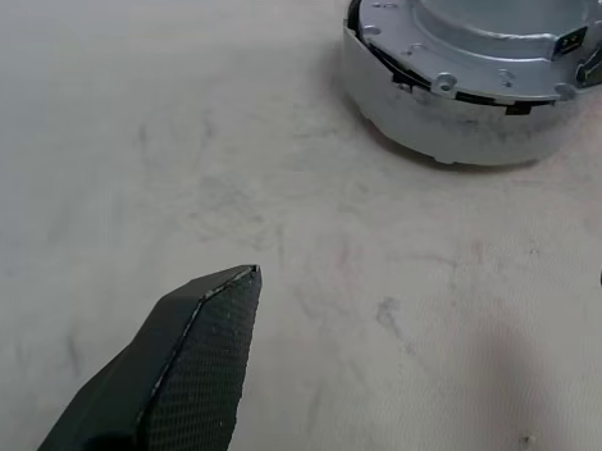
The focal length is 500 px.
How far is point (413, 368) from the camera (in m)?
0.132
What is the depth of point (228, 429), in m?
0.082
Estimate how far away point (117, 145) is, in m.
0.173
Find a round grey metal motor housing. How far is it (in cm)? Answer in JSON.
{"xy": [465, 50], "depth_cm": 16.0}
